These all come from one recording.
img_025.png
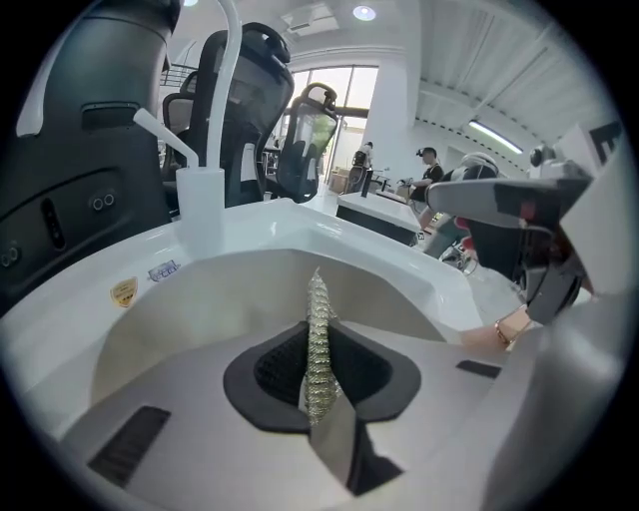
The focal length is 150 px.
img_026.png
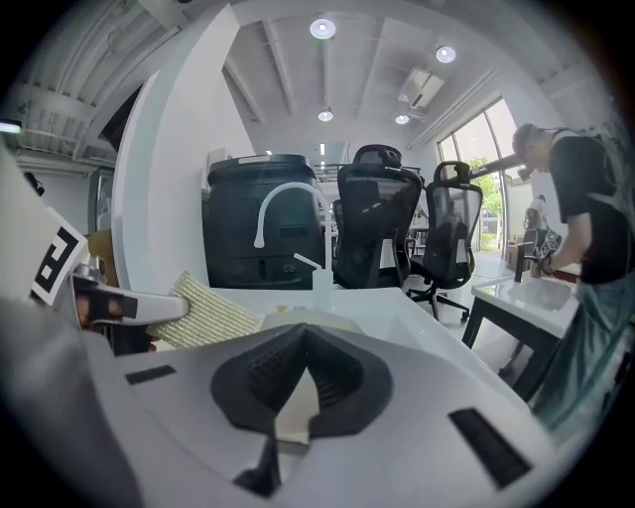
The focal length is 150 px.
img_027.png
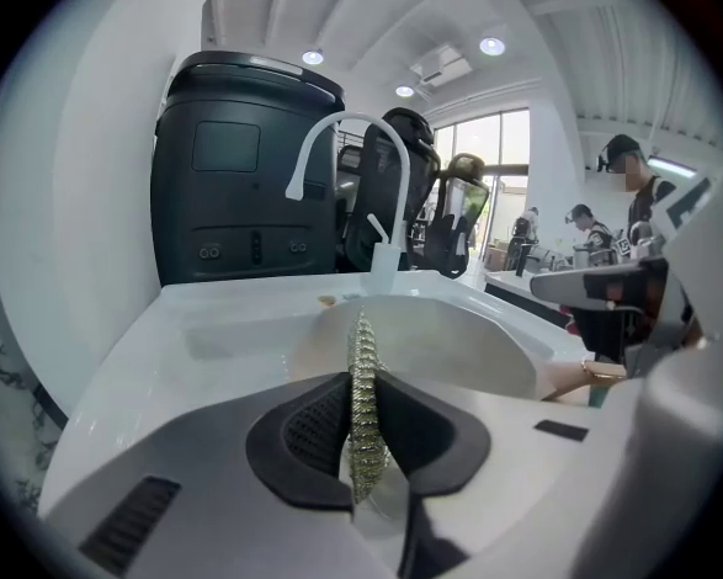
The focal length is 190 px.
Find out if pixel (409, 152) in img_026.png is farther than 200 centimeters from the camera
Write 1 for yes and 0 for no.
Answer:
1
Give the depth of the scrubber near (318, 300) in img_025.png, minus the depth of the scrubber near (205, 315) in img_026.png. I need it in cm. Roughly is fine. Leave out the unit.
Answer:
-5
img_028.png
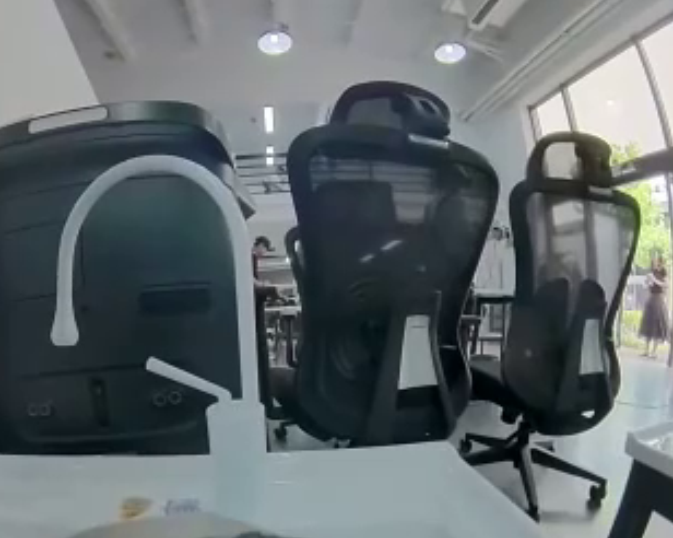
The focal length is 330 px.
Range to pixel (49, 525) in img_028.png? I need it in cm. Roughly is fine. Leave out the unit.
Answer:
18
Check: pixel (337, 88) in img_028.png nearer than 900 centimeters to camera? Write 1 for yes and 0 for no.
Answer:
1
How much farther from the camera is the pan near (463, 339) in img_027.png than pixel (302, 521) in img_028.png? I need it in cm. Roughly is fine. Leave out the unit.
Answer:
5
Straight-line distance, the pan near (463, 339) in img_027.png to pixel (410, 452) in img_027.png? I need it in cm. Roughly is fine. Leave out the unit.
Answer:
27
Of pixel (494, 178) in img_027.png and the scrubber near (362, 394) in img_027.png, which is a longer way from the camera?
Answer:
pixel (494, 178) in img_027.png
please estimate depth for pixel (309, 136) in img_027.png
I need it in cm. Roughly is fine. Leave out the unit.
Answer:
24
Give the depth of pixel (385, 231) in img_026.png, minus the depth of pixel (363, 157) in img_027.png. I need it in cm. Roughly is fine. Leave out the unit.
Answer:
13
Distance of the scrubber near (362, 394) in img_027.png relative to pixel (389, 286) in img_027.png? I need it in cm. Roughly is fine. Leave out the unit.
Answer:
31
